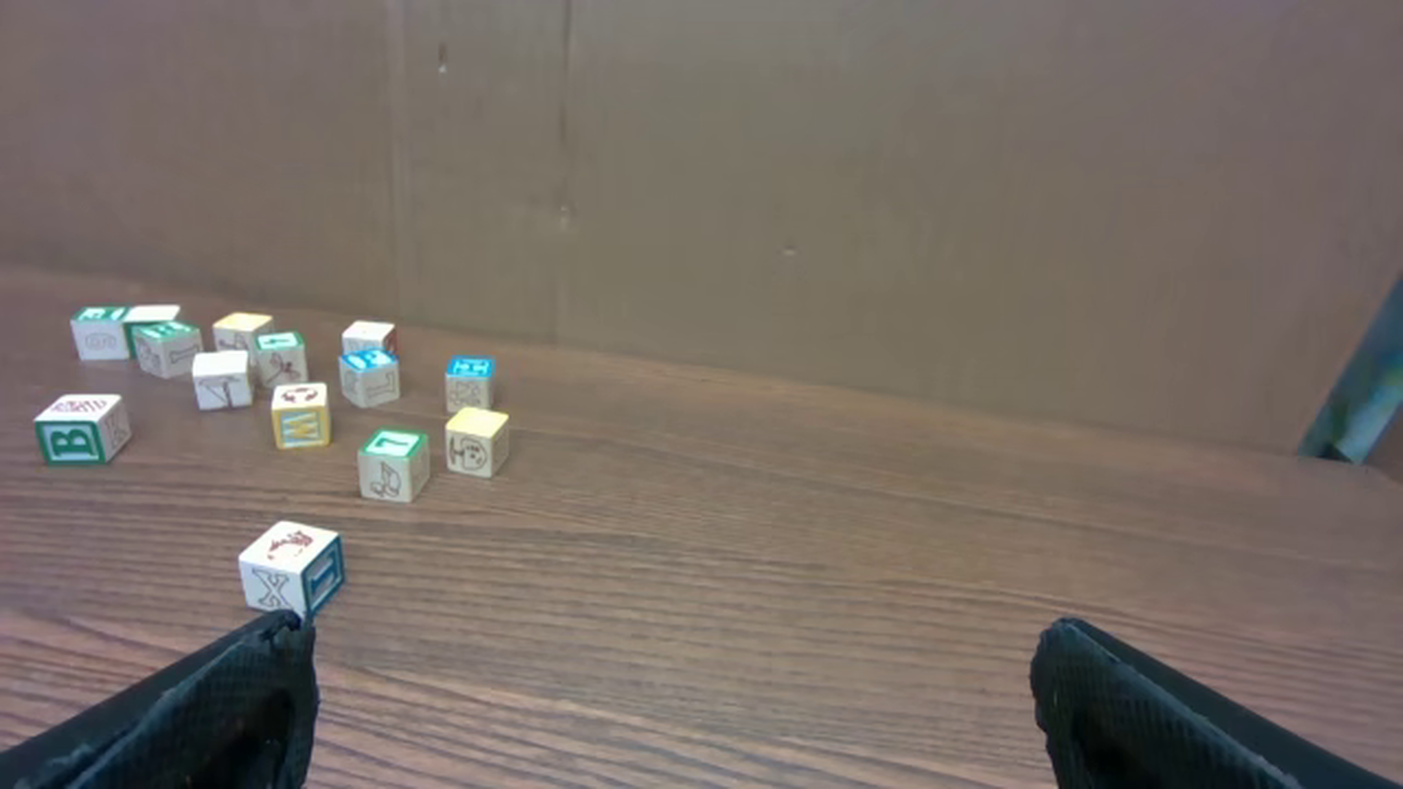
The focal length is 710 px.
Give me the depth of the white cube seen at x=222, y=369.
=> About 18.5 inches.
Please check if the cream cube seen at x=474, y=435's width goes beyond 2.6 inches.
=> No.
